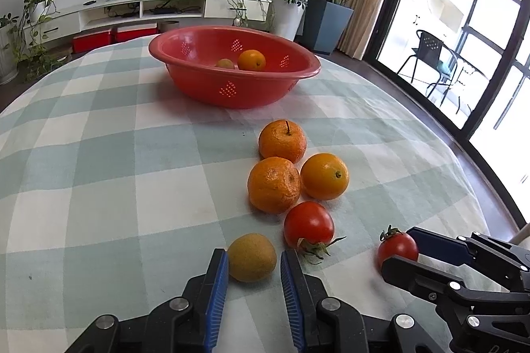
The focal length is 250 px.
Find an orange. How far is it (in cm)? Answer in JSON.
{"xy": [273, 180], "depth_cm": 15.3}
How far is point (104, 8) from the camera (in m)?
1.305
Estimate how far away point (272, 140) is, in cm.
18.7
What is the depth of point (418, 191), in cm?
22.2
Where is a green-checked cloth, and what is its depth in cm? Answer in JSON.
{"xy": [102, 191], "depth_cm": 15.6}
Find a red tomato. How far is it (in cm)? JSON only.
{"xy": [309, 222], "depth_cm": 14.1}
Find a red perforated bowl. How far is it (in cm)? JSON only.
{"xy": [191, 52], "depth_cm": 28.9}
